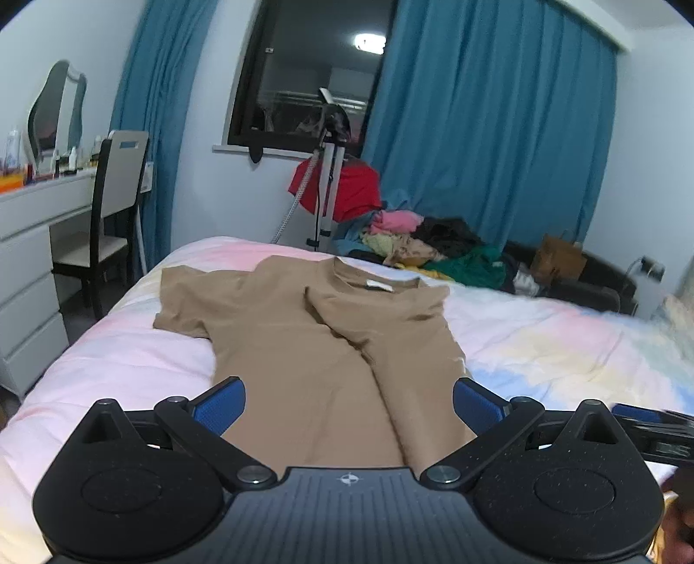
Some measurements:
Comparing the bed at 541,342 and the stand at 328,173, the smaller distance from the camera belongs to the bed.
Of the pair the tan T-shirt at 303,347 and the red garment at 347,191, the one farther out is the red garment.
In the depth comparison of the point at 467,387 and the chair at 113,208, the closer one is the point at 467,387.
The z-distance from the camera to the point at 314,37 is 55.7in.
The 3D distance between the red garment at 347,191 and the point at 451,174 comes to 26.9in.
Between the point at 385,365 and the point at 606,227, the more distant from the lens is the point at 606,227.
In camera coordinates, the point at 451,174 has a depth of 64.7in.
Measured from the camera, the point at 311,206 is 56.0in away.
